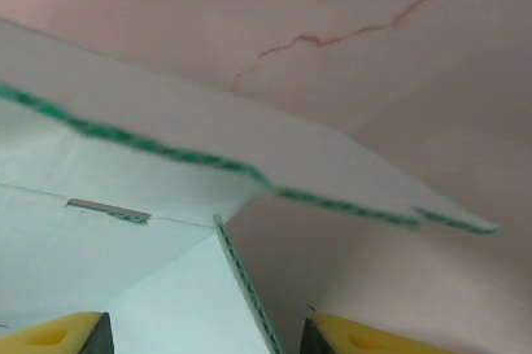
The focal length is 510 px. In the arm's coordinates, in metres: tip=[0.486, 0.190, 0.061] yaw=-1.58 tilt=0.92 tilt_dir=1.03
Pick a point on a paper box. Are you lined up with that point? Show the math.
Paper box: at (39, 179)
Spot straight below the gripper: (343, 287)
Offset right in the image: about -0.036 m
Offset up in the image: about 0.028 m
Image right, in the arm's axes = (cos(yaw), sin(yaw)) = (cos(-1.58), sin(-1.58)) = (-0.009, -1.000)
Image up, in the arm's axes = (-sin(yaw), cos(yaw)) = (1.000, -0.009)
Move = offset right * image right + offset up * image up = -0.036 * (-0.009, -1.000) + 0.028 * (1.000, -0.009) = (0.028, 0.036) m
Goal = tip + move = (0.486, 0.190) + (0.028, 0.036) = (0.514, 0.226) m
Distance to move = sqrt(0.028^2 + 0.036^2) = 0.046 m
Lined up (within 0.02 m)? 0.046 >= 0.02, so no
